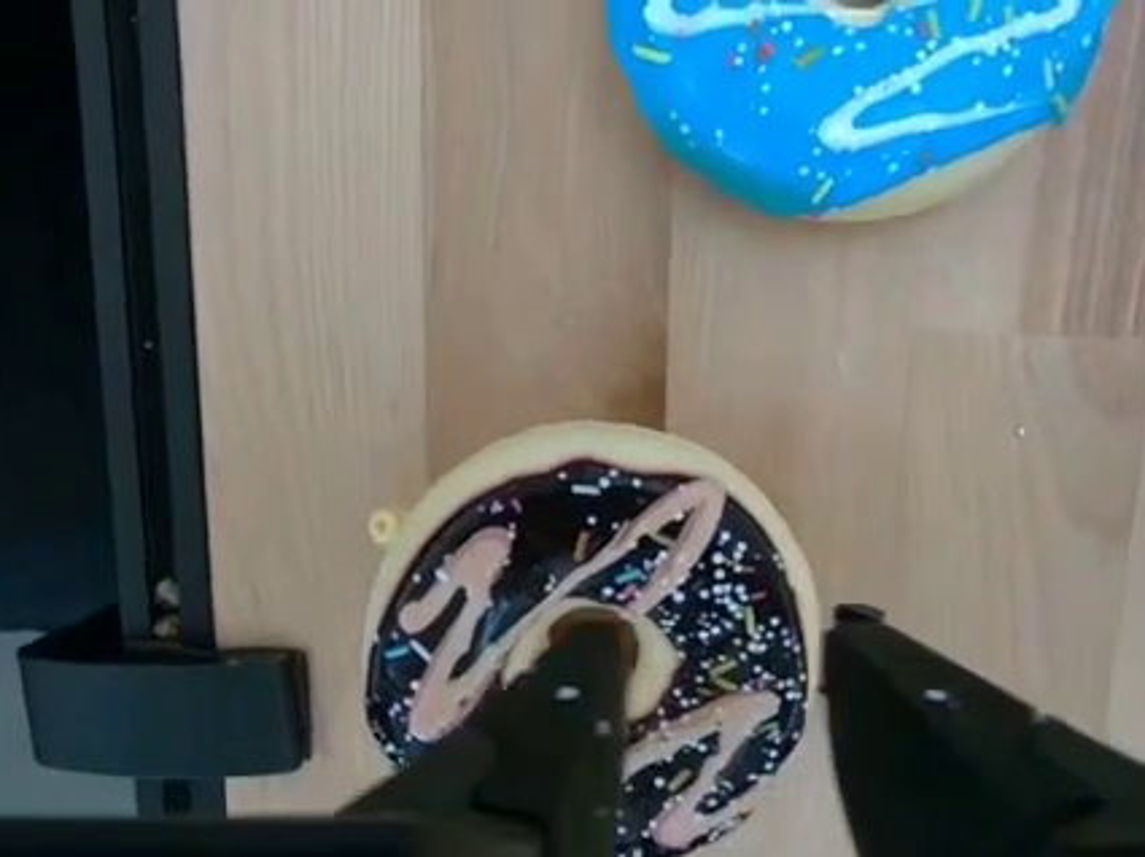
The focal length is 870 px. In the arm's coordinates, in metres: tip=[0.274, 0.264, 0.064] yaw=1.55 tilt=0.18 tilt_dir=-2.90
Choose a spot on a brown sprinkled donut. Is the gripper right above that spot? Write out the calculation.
Brown sprinkled donut: at (723, 626)
Going straight down, the gripper lands at: (716, 558)
Gap right in the image ≈ 0.001 m
Gap up in the image ≈ -0.012 m
Image right, in the arm's axes = (cos(yaw), sin(yaw)) = (cos(1.55), sin(1.55)) = (0.021, 1.000)
Image up, in the arm's axes = (-sin(yaw), cos(yaw)) = (-1.000, 0.021)
Move = gap right * image right + gap up * image up = 0.001 * (0.021, 1.000) + (-0.012) * (-1.000, 0.021) = (0.012, 0.001) m
Target = tip + move = (0.274, 0.264) + (0.012, 0.001) = (0.286, 0.265) m
Distance to move = sqrt(0.012^2 + 0.001^2) = 0.012 m
Lined up (within 0.02 m)? 0.012 < 0.02, so yes
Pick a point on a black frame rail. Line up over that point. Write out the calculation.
Black frame rail: at (127, 405)
Going straight down, the gripper lands at: (716, 558)
Gap right in the image ≈ -0.116 m
Gap up in the image ≈ 0.024 m
Image right, in the arm's axes = (cos(yaw), sin(yaw)) = (cos(1.55), sin(1.55)) = (0.021, 1.000)
Image up, in the arm's axes = (-sin(yaw), cos(yaw)) = (-1.000, 0.021)
Move = gap right * image right + gap up * image up = -0.116 * (0.021, 1.000) + 0.024 * (-1.000, 0.021) = (-0.026, -0.115) m
Target = tip + move = (0.274, 0.264) + (-0.026, -0.115) = (0.248, 0.149) m
Distance to move = sqrt((-0.026)^2 + (-0.115)^2) = 0.118 m
Lined up before the move (within 0.02 m)? 0.118 >= 0.02, so no
